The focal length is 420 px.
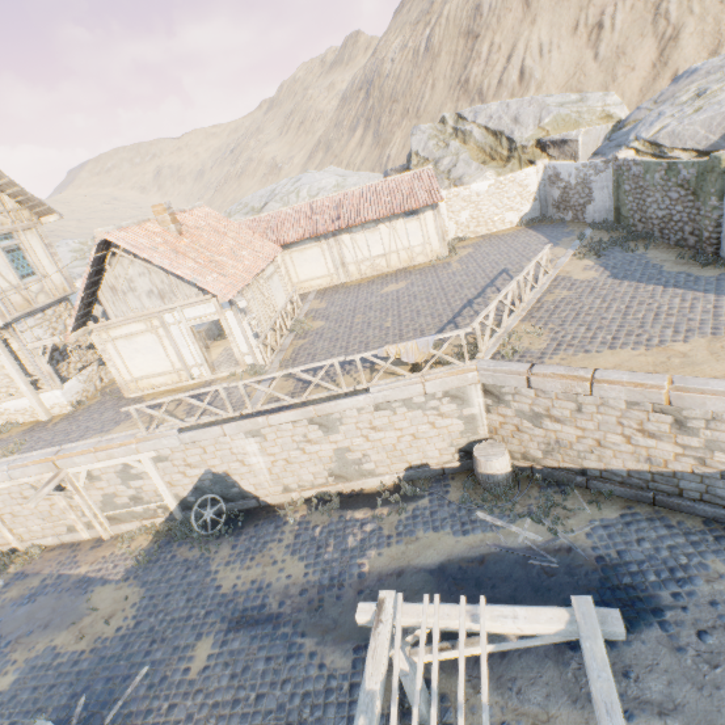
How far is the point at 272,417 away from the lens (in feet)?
40.4

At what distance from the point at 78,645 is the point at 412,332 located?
42.2ft

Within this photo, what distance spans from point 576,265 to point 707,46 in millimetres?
32271

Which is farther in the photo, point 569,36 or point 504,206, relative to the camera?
point 569,36

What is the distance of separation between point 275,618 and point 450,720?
14.8ft

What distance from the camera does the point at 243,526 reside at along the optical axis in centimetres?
1341

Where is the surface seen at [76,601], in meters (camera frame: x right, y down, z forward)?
(-8.28, 6.89, 12.62)

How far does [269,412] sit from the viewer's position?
12488mm

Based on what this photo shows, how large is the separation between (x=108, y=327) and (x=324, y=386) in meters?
8.97

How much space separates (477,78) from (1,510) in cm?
5575

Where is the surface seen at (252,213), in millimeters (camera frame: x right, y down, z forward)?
(-9169, -12538, 34718)

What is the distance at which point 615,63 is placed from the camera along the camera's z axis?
36695mm

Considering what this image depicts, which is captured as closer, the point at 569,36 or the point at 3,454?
the point at 3,454

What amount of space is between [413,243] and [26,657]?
21.2 m

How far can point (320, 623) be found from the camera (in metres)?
9.90

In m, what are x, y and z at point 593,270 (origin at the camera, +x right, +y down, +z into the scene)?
(8.57, -3.43, 15.28)

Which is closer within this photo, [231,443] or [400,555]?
[400,555]

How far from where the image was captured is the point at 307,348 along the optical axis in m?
16.2

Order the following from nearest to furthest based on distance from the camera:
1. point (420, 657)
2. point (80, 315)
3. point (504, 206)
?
point (420, 657)
point (80, 315)
point (504, 206)

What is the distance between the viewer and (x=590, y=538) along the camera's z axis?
9.84 metres

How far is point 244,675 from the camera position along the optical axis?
936 cm

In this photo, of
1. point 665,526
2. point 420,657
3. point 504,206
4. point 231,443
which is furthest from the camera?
point 504,206

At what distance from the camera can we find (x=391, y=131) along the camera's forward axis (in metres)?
56.3
